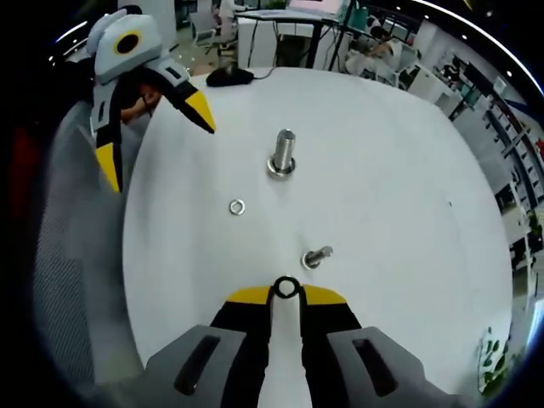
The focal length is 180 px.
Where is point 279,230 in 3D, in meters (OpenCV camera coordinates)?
(0.000, 0.027, 0.206)

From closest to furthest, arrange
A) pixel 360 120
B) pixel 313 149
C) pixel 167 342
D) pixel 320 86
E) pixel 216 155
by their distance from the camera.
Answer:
pixel 167 342, pixel 216 155, pixel 313 149, pixel 360 120, pixel 320 86

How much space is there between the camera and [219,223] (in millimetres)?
201

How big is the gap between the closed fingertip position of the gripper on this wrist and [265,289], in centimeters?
3.0

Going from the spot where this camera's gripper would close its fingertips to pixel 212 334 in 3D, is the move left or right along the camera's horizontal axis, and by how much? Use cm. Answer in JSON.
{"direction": "left", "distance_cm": 2.9}

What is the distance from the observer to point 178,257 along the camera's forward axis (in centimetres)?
17.9

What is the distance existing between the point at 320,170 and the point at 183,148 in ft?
0.699

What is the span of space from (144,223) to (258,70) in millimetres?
455

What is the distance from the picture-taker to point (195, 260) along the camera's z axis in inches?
7.10

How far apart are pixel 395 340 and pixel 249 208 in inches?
10.61

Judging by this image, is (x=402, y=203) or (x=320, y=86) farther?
(x=320, y=86)

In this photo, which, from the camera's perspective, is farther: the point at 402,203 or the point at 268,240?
the point at 402,203

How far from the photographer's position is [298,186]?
0.233 m

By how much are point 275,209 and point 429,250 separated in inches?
10.30

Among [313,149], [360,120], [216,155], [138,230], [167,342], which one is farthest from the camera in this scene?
[360,120]

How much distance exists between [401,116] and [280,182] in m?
0.432

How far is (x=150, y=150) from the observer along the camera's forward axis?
9.38 inches

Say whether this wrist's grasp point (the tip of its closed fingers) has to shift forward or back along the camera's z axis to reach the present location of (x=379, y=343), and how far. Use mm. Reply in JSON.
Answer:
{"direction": "back", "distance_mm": 83}

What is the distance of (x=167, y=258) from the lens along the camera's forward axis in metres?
0.176

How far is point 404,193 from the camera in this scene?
0.253 m

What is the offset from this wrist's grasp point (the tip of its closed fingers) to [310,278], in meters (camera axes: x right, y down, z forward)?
(0.031, 0.016, 0.060)

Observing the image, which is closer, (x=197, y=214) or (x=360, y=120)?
(x=197, y=214)

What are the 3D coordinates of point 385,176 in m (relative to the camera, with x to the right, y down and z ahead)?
(0.179, -0.052, 0.261)

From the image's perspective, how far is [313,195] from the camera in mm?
230

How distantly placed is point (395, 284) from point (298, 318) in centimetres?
13.8

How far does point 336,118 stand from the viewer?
0.310 m

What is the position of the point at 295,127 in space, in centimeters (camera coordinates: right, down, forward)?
(2.8, -13.4, 28.2)
